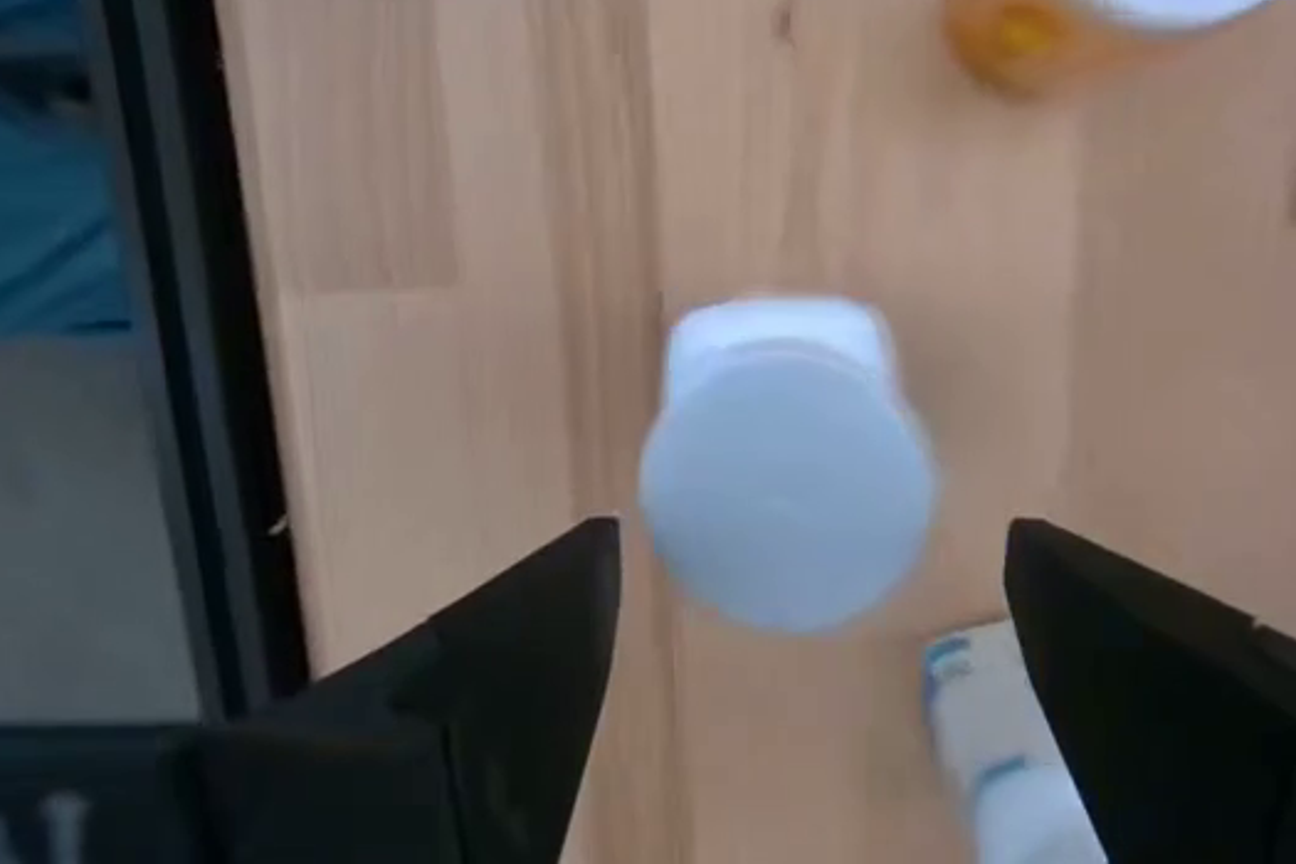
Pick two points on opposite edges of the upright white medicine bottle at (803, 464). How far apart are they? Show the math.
Actual size ~ 3.8 cm
Edge pixels: (640, 464), (934, 464)
Size in pixels = 934 - 640 = 294 px
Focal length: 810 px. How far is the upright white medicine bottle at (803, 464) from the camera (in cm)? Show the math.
Depth = focal length * actual size / size in pixels = 810 * 3.8 / 294 = 10.5 cm
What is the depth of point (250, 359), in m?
0.188
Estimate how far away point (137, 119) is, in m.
0.175
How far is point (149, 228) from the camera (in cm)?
17.7
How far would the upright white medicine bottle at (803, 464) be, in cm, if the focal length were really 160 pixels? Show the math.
Depth = focal length * actual size / size in pixels = 160 * 3.8 / 294 = 2.1 cm
